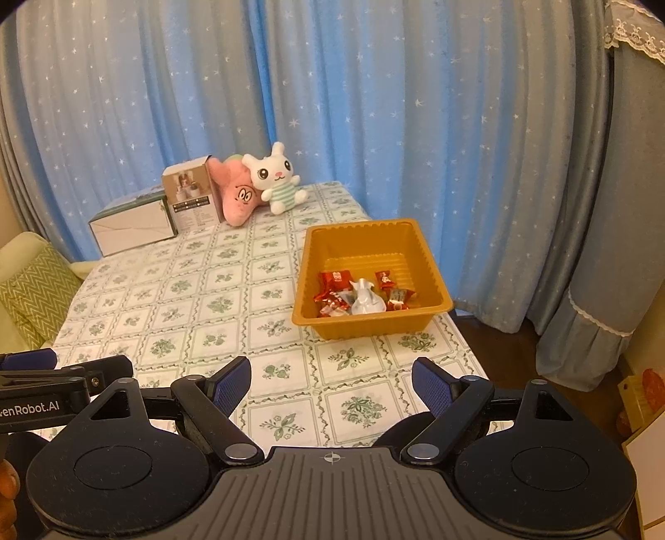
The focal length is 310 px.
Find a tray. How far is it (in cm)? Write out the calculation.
Position in the image: (432, 266)
Edge pixels: (297, 284), (440, 274)
Size in pixels = sqrt((440 - 297)^2 + (284 - 274)^2) = 143 px
True size ≈ 21.3 cm
Distance from the camera = focal length * true size / size in pixels = 310 * 21.3 / 143 = 46.2 cm
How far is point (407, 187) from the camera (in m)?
1.043
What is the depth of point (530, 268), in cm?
108.8
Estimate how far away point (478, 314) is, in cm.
138.5
